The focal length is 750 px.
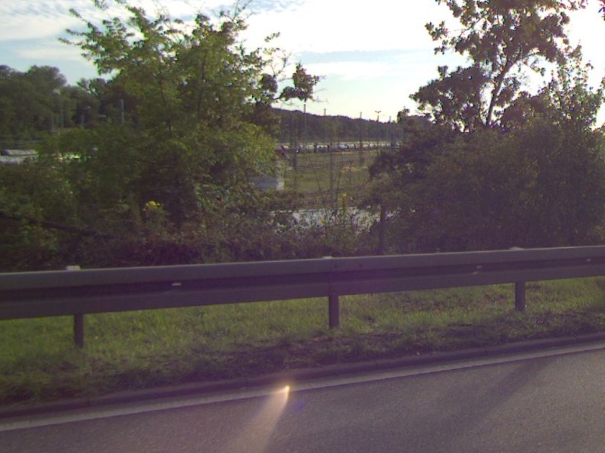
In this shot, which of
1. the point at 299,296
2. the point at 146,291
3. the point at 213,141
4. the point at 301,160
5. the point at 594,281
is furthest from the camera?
the point at 301,160

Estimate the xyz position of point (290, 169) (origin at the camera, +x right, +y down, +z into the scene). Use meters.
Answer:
(-0.16, -0.84, 11.58)

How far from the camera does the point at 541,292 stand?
26.5ft

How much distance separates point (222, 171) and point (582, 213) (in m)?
6.08

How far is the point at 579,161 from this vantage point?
39.0 feet

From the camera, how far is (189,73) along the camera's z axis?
11776 mm

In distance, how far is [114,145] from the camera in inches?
456

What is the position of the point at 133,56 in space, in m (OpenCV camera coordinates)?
(-2.39, -2.40, 11.53)

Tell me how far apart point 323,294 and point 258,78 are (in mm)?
8247

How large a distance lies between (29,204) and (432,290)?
4680mm

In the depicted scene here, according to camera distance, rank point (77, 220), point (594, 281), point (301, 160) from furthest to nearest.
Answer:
point (301, 160) > point (77, 220) > point (594, 281)

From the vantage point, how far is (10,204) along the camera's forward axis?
31.1 ft

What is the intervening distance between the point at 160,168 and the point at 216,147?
137 inches

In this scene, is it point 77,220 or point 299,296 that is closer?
point 299,296

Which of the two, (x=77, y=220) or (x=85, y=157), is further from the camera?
(x=85, y=157)

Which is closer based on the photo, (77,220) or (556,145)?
(77,220)

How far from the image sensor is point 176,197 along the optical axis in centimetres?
1213

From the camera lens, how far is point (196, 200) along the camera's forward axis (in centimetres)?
1188

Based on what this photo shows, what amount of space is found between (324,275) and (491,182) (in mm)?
6527

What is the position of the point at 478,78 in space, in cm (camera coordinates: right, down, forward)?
(443, -363, 1842)

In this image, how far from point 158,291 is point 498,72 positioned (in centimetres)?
1565

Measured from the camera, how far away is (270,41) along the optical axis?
39.9 feet

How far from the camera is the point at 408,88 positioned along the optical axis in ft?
63.5
